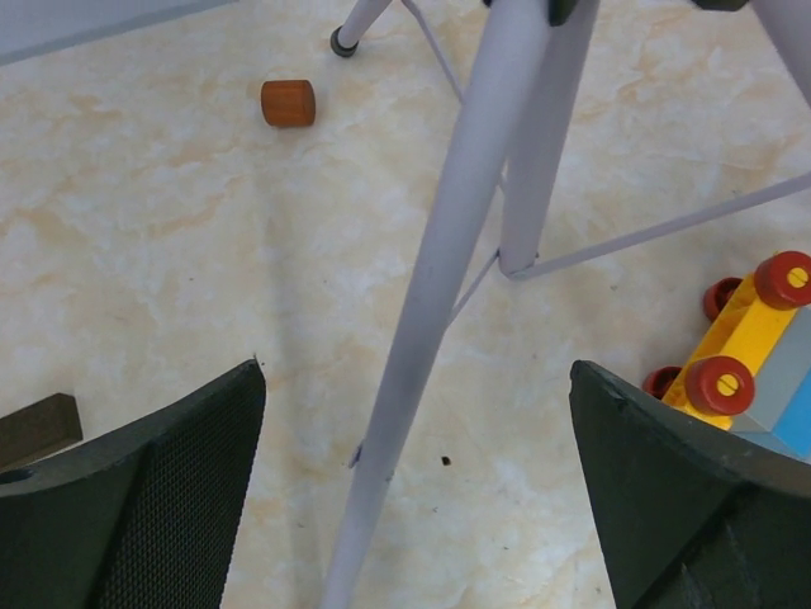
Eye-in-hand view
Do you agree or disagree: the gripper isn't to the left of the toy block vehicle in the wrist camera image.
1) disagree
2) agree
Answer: 1
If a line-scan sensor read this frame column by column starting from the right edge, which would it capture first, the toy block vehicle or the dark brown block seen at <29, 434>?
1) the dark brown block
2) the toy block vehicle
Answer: 2
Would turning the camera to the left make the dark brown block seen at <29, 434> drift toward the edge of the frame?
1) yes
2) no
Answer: 2
